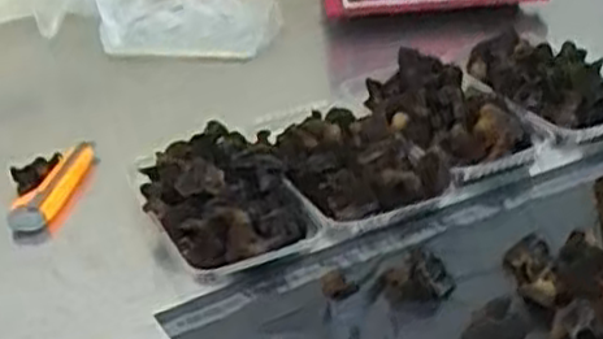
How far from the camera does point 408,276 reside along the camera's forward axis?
0.708m

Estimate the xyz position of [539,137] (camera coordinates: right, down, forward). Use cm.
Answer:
(22.9, -3.1, 87.3)

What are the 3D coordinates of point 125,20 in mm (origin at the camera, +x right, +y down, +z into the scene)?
(-255, -217, 1330)

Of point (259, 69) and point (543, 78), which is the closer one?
point (543, 78)

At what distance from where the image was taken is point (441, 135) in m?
0.893

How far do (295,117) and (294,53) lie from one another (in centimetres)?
34.1

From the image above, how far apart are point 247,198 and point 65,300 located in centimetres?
17.7

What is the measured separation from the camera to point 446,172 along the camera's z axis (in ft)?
2.712

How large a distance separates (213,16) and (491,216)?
0.545 m

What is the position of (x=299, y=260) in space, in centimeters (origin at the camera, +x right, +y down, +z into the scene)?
(-0.2, 7.5, 75.5)

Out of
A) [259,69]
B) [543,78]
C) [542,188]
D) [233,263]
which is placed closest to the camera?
[233,263]

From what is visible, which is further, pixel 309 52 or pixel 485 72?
pixel 309 52

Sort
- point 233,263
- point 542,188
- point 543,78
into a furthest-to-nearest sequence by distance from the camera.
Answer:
1. point 543,78
2. point 542,188
3. point 233,263

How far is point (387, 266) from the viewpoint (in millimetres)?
736

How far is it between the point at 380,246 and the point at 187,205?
0.176 m

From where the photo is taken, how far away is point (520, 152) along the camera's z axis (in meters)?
0.857

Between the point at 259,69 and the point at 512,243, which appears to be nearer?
the point at 512,243

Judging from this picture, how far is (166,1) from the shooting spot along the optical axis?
1281mm

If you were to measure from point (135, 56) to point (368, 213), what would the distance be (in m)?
0.533

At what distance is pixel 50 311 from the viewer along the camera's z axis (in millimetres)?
745

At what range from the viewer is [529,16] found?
123.6cm

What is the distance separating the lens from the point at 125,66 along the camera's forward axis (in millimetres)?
1242

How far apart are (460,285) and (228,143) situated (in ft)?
0.930
